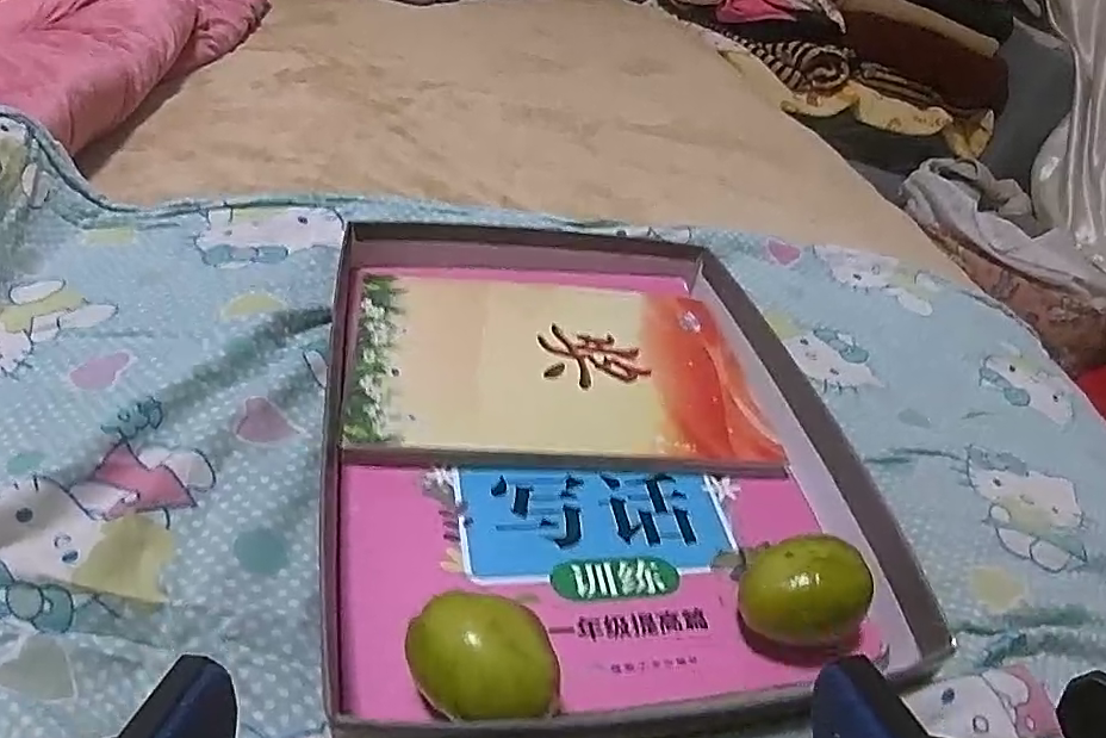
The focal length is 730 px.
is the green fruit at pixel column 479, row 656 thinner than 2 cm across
nope
